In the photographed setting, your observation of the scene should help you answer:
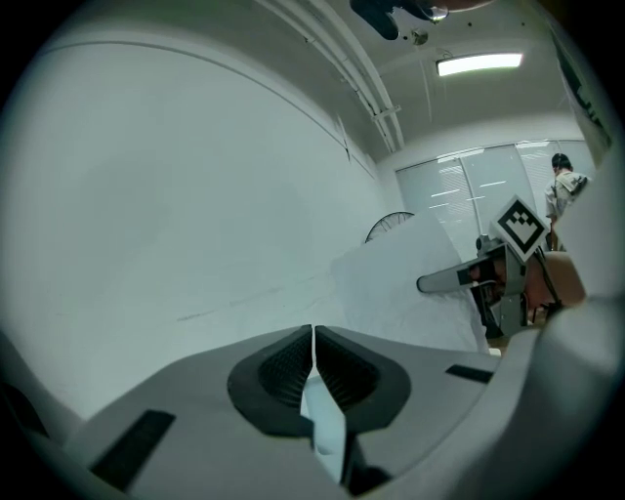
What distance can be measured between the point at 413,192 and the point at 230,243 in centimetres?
267.9

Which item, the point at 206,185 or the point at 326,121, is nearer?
the point at 206,185

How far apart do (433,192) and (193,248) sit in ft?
9.289

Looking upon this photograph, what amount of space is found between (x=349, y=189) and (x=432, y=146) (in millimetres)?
2110

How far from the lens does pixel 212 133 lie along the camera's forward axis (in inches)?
14.53

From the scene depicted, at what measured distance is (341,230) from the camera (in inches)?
36.49

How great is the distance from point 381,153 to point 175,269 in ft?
10.264

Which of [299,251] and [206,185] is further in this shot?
[299,251]

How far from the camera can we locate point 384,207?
83.82 inches

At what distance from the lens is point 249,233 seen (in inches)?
18.07

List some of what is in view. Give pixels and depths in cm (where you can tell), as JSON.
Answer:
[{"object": "sheet", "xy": [405, 282], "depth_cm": 19.8}, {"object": "sleeve", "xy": [321, 418]}]

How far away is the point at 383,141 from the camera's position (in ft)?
7.220

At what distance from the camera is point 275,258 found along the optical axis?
0.526 meters

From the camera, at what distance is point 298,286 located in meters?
0.587

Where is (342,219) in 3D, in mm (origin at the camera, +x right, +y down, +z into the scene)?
(206, -210, 963)

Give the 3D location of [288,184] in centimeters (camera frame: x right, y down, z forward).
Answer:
(-10.2, -29.8, 62.4)

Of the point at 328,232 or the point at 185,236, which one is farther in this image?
the point at 328,232

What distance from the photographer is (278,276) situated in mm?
523
